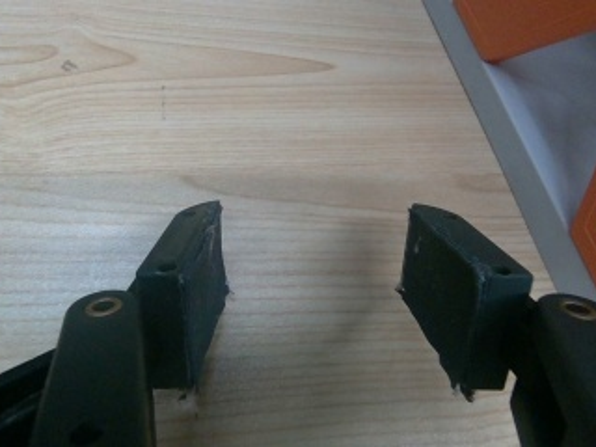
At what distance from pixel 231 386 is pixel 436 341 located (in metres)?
0.049

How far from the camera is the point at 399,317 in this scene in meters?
0.114

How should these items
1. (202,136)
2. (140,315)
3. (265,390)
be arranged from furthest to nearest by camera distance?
(202,136), (265,390), (140,315)

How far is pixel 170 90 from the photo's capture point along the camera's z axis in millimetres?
136

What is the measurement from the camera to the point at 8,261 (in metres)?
0.100

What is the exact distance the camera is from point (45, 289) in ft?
0.323

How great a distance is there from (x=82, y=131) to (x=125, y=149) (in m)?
0.015

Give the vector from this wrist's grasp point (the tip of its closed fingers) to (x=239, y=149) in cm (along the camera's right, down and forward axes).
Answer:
(-2.3, -3.1, 1.6)

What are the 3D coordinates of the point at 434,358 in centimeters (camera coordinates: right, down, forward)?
(3.7, 3.7, 11.1)

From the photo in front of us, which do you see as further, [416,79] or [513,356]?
[416,79]

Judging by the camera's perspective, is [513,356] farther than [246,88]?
No

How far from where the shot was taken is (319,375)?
103 millimetres

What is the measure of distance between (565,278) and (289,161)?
9.2cm

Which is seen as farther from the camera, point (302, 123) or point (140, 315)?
point (302, 123)

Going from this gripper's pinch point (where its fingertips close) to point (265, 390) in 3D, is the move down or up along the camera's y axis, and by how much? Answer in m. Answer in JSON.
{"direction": "down", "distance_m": 0.033}

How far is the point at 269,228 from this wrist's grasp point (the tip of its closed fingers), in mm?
15

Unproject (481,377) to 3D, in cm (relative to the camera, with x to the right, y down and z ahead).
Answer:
(3.4, 2.9, 7.7)

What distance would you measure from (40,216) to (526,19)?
0.163 m

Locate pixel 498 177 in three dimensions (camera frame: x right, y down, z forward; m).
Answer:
(0.071, -0.016, 0.146)

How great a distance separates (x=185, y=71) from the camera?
141mm

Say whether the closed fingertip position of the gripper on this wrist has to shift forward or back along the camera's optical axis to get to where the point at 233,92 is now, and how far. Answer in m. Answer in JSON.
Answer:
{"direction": "forward", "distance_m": 0.027}

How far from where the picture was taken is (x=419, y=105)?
156 millimetres

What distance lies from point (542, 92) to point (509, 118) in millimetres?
24

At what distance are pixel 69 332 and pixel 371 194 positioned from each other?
0.097 m

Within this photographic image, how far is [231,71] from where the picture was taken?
14.5 cm

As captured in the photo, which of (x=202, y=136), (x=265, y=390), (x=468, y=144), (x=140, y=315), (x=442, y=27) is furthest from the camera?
(x=442, y=27)

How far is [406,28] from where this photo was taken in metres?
0.177
